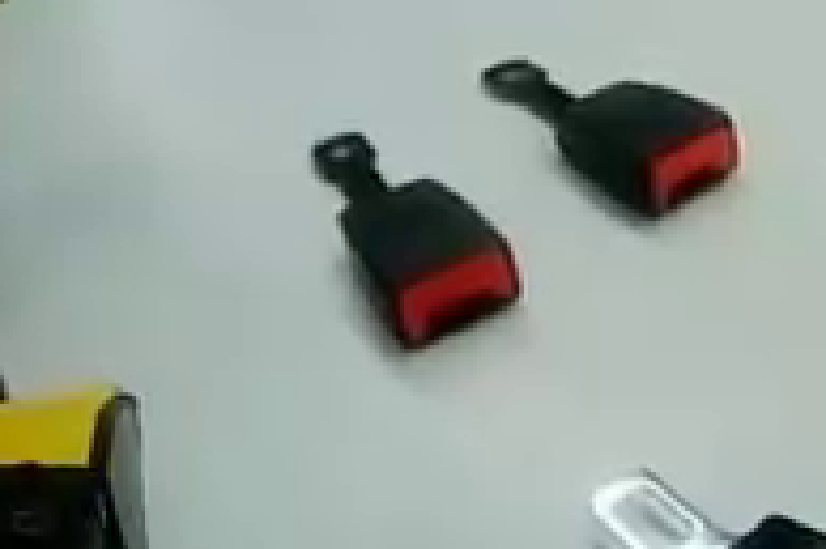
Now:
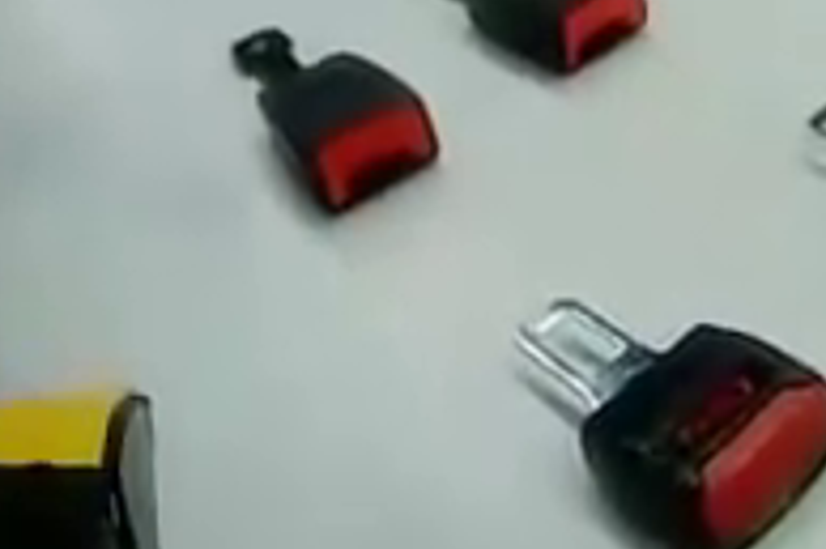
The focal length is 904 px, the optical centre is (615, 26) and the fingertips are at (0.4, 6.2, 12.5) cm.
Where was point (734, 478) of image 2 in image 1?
out of view
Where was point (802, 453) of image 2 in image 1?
out of view
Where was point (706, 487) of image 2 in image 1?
out of view
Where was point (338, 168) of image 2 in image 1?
[418, 306]
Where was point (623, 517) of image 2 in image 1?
out of view
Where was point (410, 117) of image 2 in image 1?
[495, 258]
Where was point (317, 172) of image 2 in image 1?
[396, 306]
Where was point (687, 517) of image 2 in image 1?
out of view
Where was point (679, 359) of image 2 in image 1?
out of view
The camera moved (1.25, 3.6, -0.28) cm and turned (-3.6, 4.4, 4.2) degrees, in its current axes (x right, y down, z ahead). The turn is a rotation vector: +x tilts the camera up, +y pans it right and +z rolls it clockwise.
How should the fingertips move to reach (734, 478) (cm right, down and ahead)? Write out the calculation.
Same point in image 1: out of view, so can't triangulate
Depth ≈ 18.0 cm
Right of the camera ≈ 2.6 cm
Down from the camera ≈ 10.0 cm
From the fingertips = (right, down, depth) - fingertips = (2.6, 10.0, 18.0) - (0.4, 6.2, 12.5) = (2.2, 3.8, 5.5) cm
Would closing now pinch that exact spot? no
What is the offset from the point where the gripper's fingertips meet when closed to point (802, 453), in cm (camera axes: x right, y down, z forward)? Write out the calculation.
Same point in image 1: out of view, so can't triangulate
Depth ≈ 19.0 cm
Right of the camera ≈ 4.3 cm
Down from the camera ≈ 9.9 cm
From the fingertips = (right, down, depth) - fingertips = (4.3, 9.9, 19.0) - (0.4, 6.2, 12.5) = (3.9, 3.7, 6.5) cm
Would closing now pinch that exact spot? no
